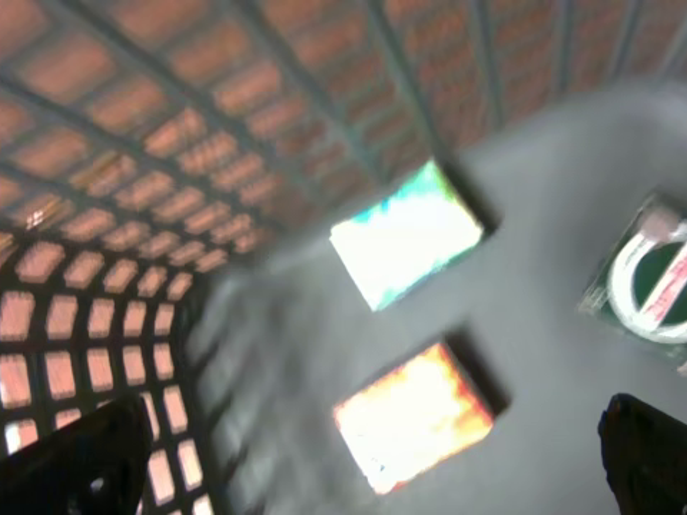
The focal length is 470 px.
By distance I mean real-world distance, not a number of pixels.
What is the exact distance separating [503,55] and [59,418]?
275 mm

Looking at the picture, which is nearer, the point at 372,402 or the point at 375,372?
the point at 372,402

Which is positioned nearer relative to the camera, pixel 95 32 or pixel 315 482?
pixel 95 32

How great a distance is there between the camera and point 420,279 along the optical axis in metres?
0.267

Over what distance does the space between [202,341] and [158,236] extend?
99mm

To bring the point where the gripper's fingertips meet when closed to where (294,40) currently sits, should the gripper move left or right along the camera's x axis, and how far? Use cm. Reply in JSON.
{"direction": "left", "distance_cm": 2.2}

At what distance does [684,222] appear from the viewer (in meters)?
0.218

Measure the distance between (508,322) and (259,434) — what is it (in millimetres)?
175

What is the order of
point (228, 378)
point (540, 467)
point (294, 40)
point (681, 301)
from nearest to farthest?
point (294, 40) → point (681, 301) → point (540, 467) → point (228, 378)

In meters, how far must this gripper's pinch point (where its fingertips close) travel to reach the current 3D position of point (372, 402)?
0.166

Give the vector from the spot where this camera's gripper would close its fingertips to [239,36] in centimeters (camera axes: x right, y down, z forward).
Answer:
(-3.8, -10.5, 5.7)

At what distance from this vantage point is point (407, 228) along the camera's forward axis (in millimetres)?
261

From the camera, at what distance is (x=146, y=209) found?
231 millimetres

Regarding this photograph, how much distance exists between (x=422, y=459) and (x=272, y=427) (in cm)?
10.8

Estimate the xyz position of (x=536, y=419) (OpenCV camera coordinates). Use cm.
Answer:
(10.7, 9.0, 25.0)

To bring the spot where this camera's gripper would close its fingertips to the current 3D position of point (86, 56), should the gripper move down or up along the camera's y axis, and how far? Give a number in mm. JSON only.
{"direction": "up", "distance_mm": 94}

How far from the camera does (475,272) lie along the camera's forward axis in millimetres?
271

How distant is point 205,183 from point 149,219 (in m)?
0.038

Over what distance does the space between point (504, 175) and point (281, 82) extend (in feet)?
0.498

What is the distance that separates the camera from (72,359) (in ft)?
0.843

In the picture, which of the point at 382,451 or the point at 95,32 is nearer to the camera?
the point at 95,32

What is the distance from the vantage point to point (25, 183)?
0.187 metres

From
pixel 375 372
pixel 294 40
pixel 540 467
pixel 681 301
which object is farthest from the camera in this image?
pixel 375 372

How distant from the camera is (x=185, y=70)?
0.522ft

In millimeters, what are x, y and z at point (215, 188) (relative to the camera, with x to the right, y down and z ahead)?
(-62, -34, 232)

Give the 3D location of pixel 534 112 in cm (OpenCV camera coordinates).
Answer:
(10.6, -8.1, 25.1)

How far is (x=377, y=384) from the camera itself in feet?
0.838
